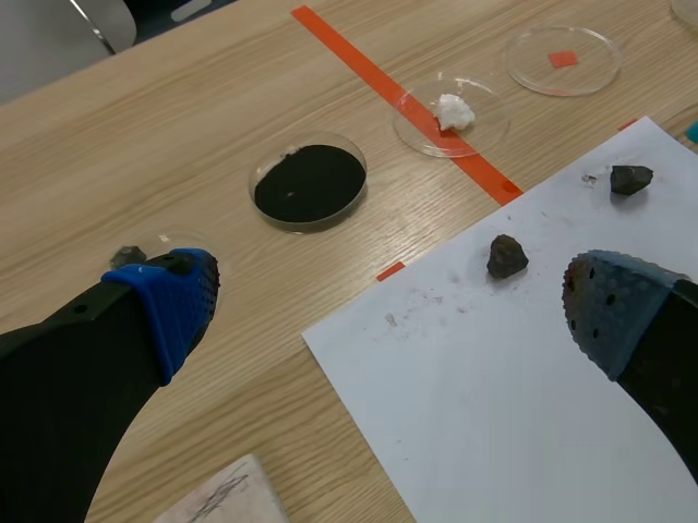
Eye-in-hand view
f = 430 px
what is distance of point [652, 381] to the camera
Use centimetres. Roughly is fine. Around 8 centimetres.
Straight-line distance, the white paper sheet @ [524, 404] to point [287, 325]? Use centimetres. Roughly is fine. Approximately 14 centimetres.
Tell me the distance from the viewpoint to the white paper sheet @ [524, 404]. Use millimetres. About 230 millimetres from the camera.
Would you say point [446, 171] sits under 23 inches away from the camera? yep
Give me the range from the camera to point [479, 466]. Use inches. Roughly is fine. Approximately 9 inches.
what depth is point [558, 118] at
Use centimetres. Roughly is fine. I'd say 33 centimetres.
